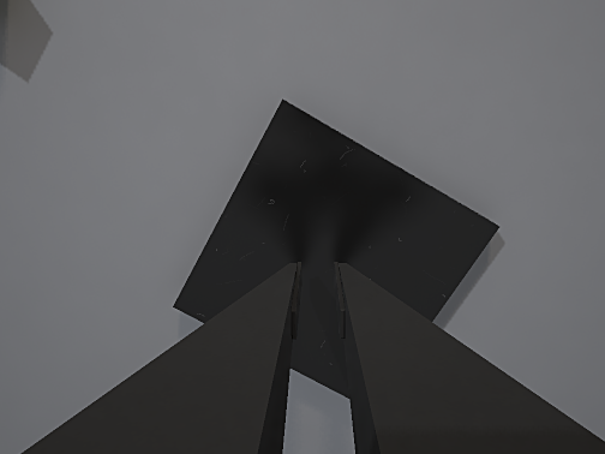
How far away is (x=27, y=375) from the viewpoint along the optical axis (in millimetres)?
167

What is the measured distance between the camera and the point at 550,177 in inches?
5.20

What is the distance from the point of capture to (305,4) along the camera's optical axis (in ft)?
0.405

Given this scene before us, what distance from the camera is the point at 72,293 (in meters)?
0.156

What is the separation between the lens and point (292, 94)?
0.429 ft

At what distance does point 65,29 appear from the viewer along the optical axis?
13.1cm

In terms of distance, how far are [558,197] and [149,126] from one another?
0.457 feet

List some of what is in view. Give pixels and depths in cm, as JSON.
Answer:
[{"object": "tile", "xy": [327, 221], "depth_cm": 13.3}]

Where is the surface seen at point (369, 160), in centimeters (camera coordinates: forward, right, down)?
(12.7, 2.1, -2.1)

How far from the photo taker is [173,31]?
0.421ft

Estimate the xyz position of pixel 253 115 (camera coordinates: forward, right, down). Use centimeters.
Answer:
(13.4, -1.6, -3.7)

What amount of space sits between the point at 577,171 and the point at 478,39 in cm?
5.5

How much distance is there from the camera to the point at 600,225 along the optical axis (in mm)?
135
